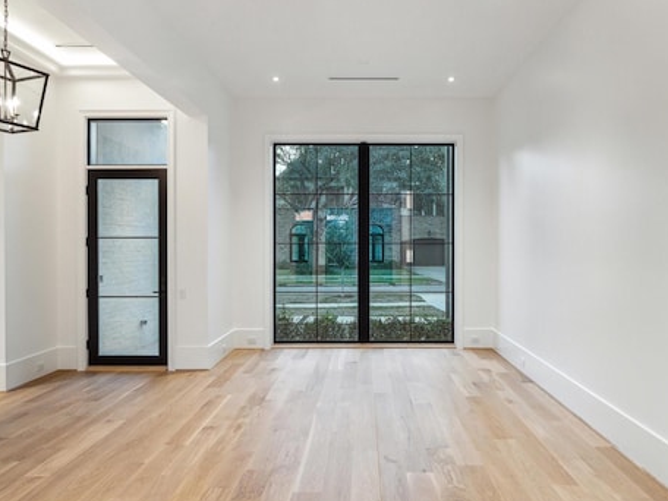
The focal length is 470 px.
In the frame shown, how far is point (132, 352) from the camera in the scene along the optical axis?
17.7ft

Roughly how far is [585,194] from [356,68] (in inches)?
108

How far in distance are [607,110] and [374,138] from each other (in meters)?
3.26

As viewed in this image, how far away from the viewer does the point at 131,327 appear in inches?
212

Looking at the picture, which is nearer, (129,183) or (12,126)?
(12,126)

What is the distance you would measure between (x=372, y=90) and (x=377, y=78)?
40cm

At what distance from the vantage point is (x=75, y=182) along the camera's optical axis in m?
5.31

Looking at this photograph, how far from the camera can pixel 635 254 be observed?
2.79m

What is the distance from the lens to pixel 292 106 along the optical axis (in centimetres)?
608

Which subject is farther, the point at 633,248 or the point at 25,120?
the point at 25,120

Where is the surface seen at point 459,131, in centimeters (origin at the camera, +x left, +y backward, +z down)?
(-162, -598, -153)

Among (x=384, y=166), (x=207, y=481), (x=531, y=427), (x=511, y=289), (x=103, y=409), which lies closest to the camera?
(x=207, y=481)

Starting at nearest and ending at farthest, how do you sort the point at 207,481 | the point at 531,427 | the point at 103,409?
1. the point at 207,481
2. the point at 531,427
3. the point at 103,409

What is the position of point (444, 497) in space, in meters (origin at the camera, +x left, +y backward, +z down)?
(-0.58, -2.44, 1.29)

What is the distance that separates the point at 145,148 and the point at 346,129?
2.38 metres

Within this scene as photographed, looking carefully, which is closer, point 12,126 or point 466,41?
point 12,126

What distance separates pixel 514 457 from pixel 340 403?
1518 millimetres

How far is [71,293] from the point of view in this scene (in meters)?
5.30

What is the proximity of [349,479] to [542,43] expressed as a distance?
13.1 feet

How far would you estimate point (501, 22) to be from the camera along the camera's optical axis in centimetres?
392

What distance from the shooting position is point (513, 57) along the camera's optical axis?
15.2 feet

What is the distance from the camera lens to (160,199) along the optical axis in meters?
5.32

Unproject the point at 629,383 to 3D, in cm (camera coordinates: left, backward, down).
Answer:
(-184, -285, 83)
